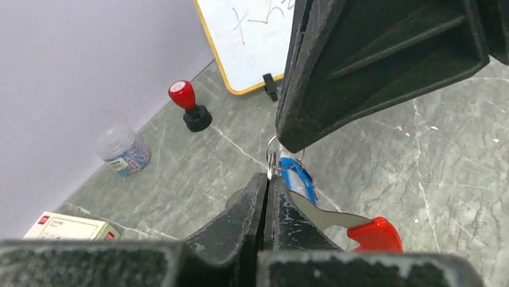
| the small jar near (121, 148) measured width | 2 inches |
| the white box near (53, 226) camera depth | 18 inches |
| the small jar near (121, 148) measured length | 3 inches |
